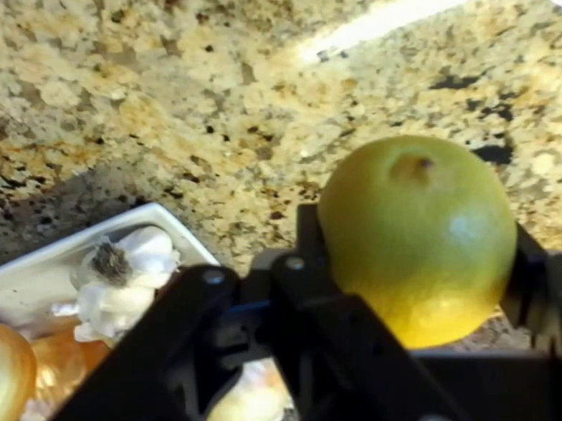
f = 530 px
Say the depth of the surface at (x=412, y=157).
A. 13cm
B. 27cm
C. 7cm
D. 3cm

A.

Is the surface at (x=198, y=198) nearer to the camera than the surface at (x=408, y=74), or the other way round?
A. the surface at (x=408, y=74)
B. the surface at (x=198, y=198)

A.

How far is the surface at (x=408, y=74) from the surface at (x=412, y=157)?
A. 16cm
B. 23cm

A.

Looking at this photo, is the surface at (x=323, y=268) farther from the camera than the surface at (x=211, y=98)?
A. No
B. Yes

A.

